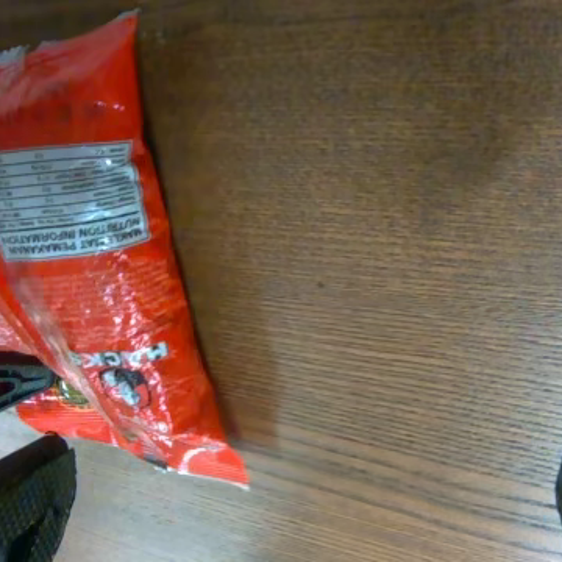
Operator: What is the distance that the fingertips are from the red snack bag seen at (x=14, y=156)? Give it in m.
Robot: 0.123
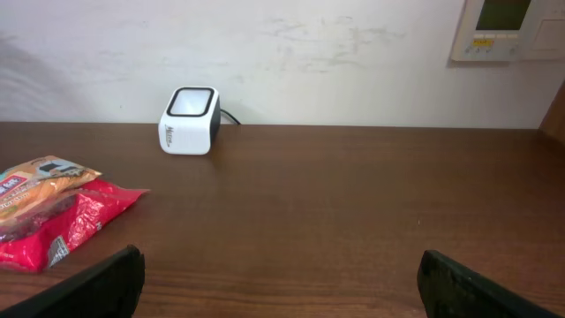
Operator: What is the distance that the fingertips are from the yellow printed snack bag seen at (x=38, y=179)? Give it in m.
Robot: 0.406
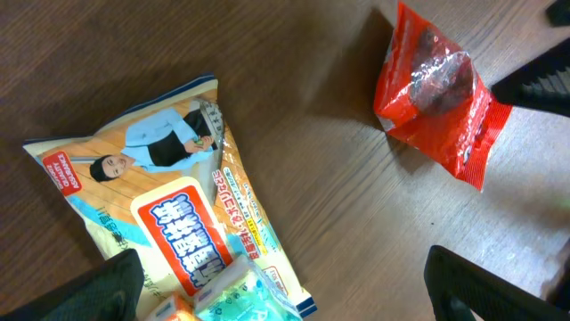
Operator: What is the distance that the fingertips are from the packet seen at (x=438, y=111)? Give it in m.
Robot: 0.238
